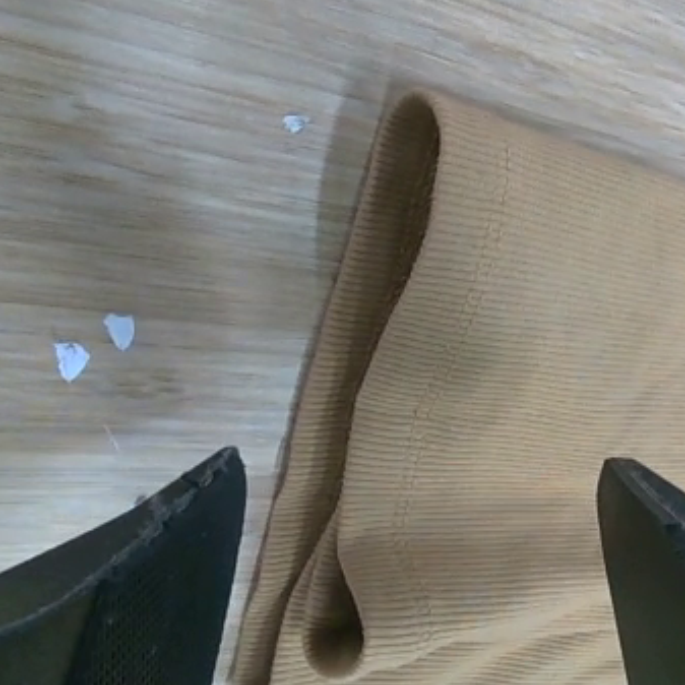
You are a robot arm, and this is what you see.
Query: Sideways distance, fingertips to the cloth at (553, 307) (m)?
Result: right 0.029 m
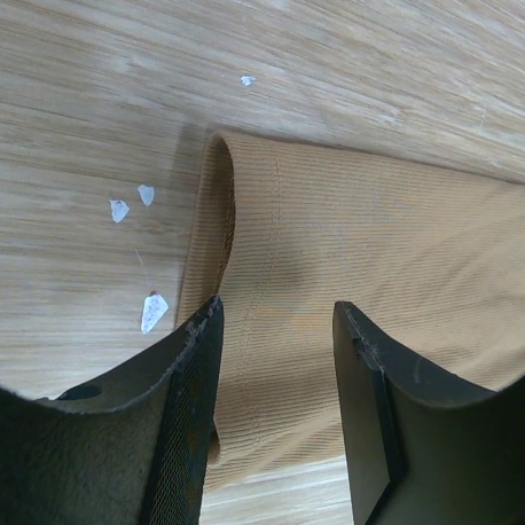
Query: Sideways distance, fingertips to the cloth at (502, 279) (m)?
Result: right 0.118 m
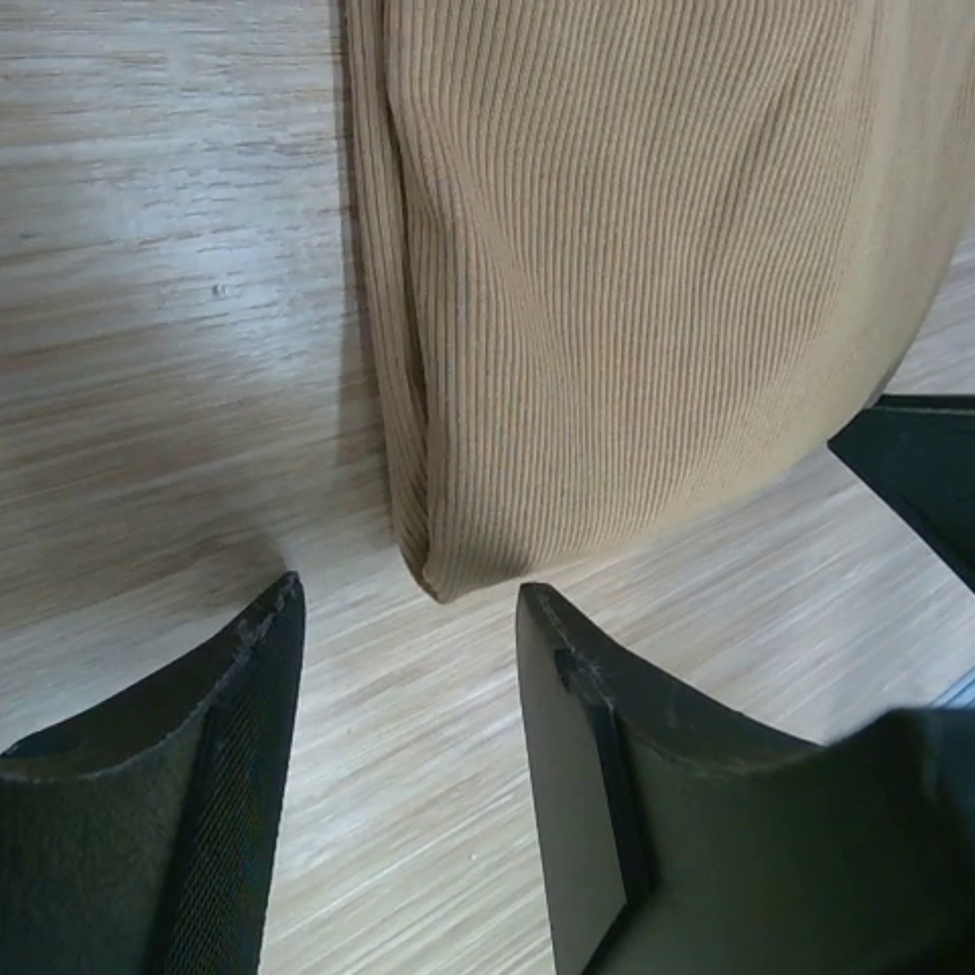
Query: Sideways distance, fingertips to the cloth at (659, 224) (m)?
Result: right 0.042 m
